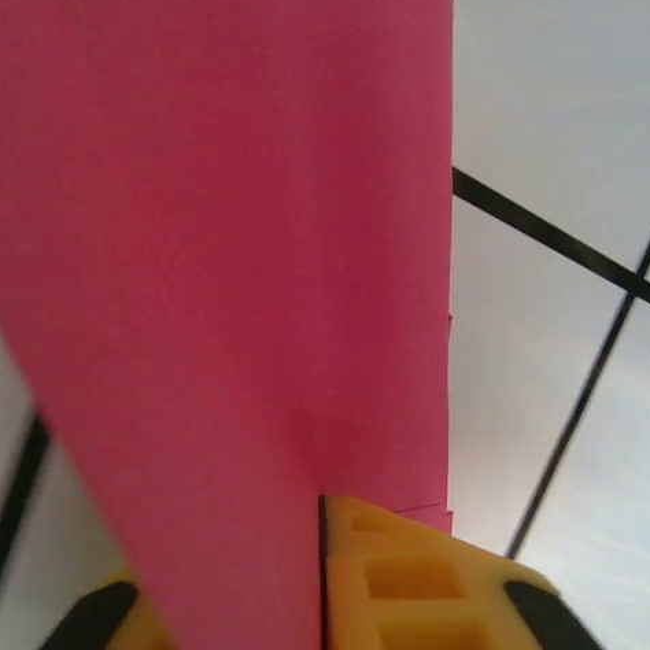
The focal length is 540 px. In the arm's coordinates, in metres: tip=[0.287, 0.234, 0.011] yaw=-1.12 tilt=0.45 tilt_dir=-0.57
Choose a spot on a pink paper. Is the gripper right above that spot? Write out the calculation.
Pink paper: at (224, 239)
Spot straight below the gripper: (309, 516)
Offset right in the image: about -0.013 m
Offset up in the image: about 0.049 m
Image right, in the arm's axes = (cos(yaw), sin(yaw)) = (cos(-1.12), sin(-1.12)) = (0.436, -0.900)
Image up, in the arm's axes = (-sin(yaw), cos(yaw)) = (0.900, 0.436)
Move = offset right * image right + offset up * image up = -0.013 * (0.436, -0.900) + 0.049 * (0.900, 0.436) = (0.038, 0.033) m
New position = tip + move = (0.287, 0.234) + (0.038, 0.033) = (0.325, 0.267) m
Length of the move = sqrt(0.038^2 + 0.033^2) = 0.050 m
Lined up (within 0.02 m)? 0.050 >= 0.02, so no
